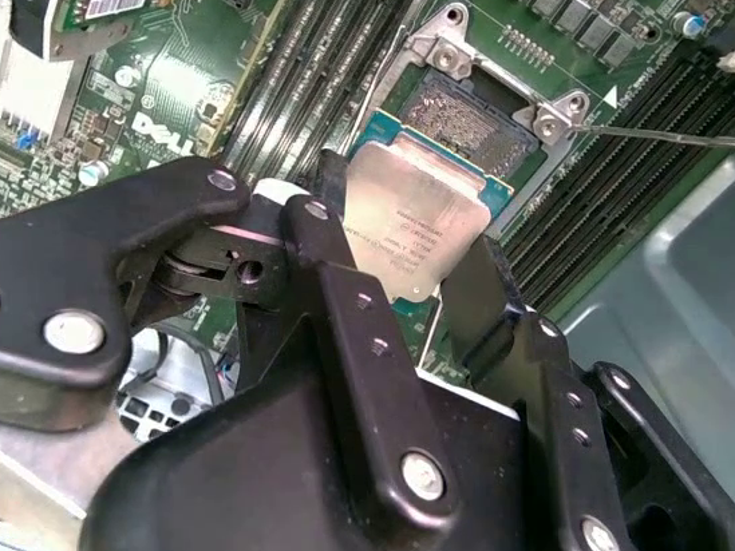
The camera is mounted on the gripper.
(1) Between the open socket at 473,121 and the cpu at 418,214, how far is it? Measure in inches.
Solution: Roughly 2.8 inches.
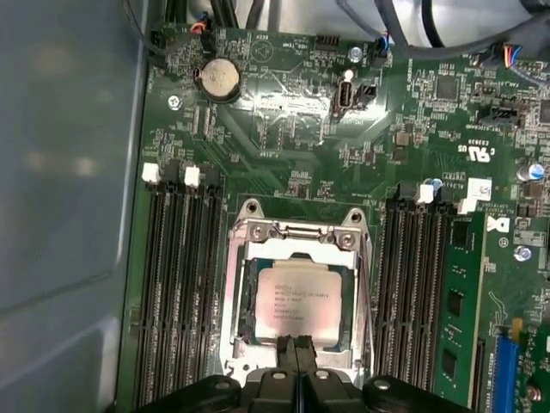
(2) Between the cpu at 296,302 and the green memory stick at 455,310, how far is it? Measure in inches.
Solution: Roughly 3.0 inches.
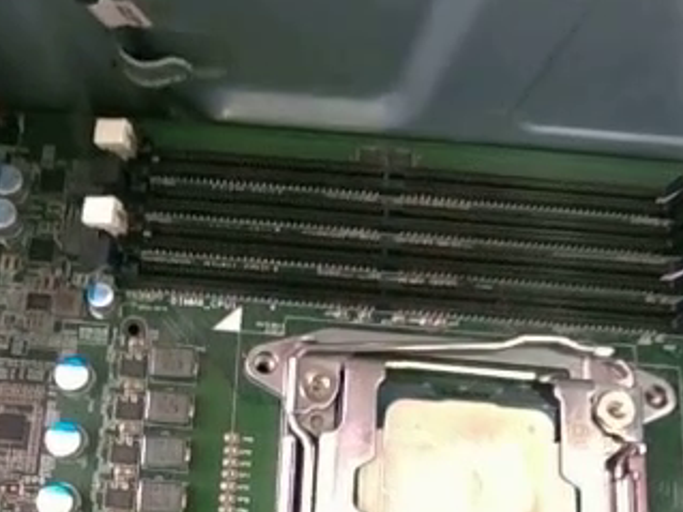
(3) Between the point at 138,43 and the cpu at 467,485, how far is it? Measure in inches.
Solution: Roughly 4.9 inches.
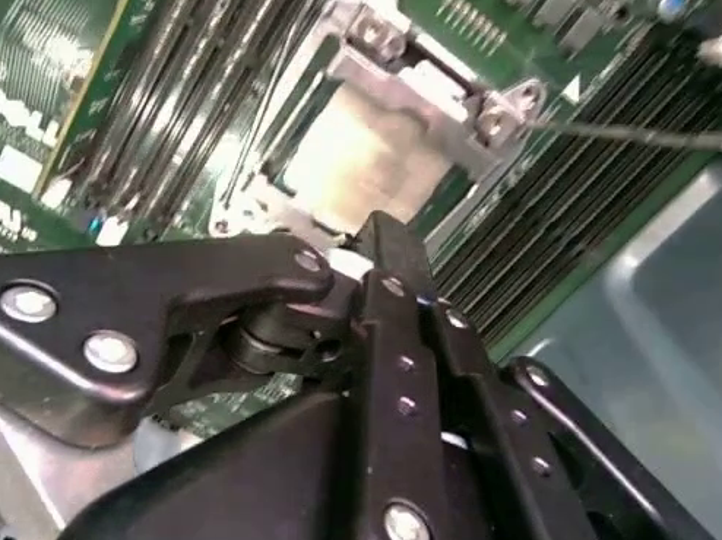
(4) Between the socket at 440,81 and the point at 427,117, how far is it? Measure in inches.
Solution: Roughly 0.4 inches.
